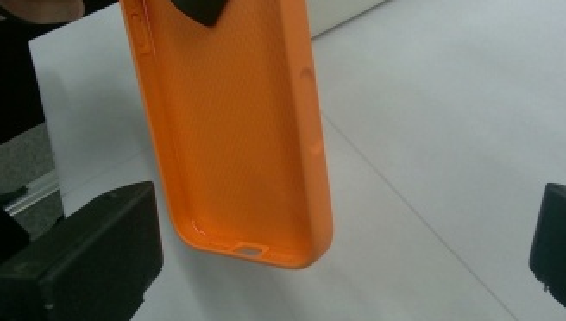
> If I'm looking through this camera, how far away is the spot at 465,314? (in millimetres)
179
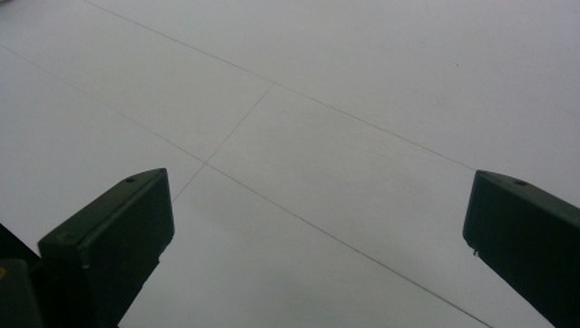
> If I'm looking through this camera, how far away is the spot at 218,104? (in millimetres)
246
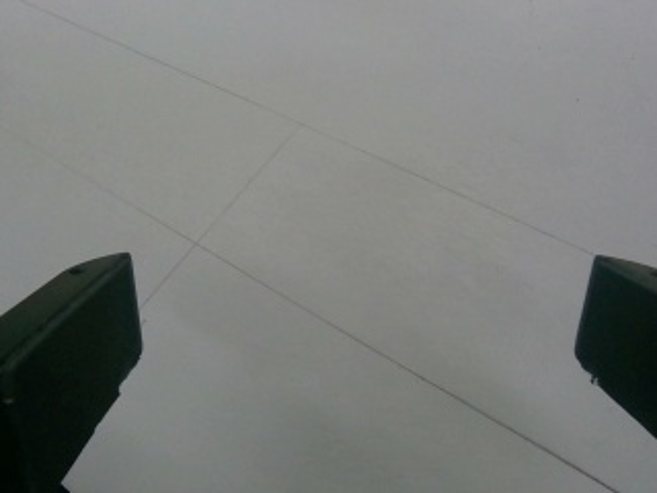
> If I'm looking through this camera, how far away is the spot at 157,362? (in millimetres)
190
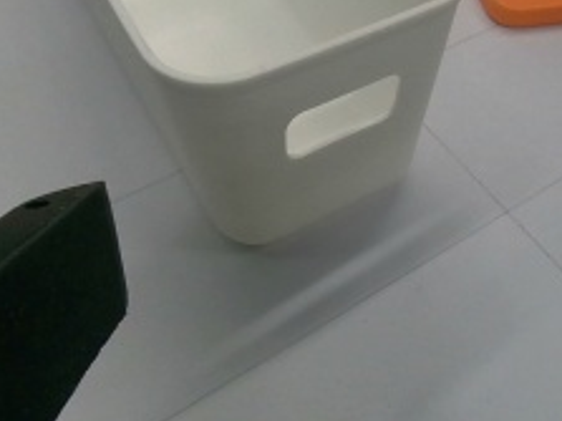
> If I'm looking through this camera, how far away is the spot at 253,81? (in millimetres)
141
